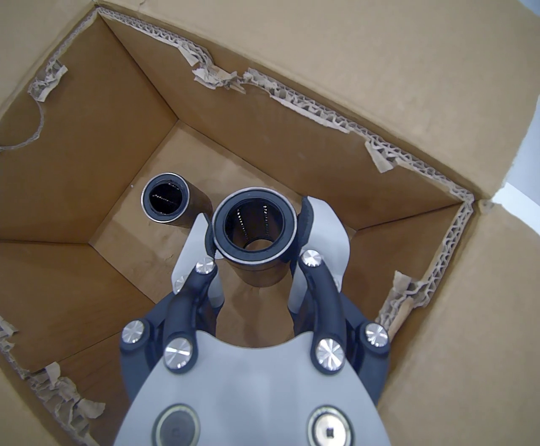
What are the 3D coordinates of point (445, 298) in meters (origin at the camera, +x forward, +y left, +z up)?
(0.084, -0.083, -0.039)

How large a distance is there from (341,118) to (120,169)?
0.265 metres

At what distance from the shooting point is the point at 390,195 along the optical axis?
0.131 meters

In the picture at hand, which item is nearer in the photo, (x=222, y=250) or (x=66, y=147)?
(x=222, y=250)

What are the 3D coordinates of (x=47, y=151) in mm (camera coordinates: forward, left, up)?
(168, 197, 56)

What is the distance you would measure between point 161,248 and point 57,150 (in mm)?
145

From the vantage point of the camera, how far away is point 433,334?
8.2 centimetres

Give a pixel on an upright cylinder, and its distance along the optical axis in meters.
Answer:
(256, 262), 0.102 meters

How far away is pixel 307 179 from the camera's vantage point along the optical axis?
0.646 ft

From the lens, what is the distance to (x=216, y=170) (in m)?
0.268

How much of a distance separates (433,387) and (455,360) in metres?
0.016

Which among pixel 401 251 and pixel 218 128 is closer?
pixel 401 251

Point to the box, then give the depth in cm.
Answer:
(295, 127), 13.0 cm

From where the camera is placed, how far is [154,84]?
217 millimetres

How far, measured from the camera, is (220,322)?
233mm

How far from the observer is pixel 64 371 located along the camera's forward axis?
114 mm

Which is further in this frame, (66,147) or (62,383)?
(66,147)

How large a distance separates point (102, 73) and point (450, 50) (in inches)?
10.38

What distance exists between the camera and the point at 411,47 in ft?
0.318
